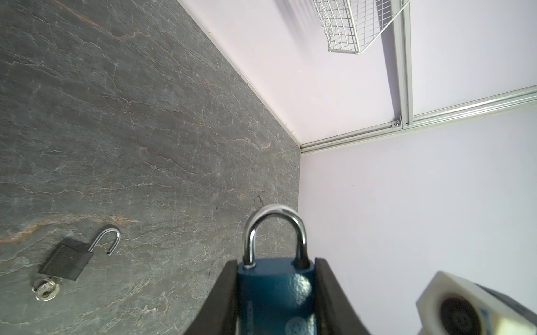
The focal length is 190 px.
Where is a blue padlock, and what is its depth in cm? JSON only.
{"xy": [275, 282], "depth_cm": 7.8}
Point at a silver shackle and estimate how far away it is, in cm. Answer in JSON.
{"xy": [275, 210], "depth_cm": 9.0}
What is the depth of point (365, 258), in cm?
58.0
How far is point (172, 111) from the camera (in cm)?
34.5
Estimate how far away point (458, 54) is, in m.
0.45
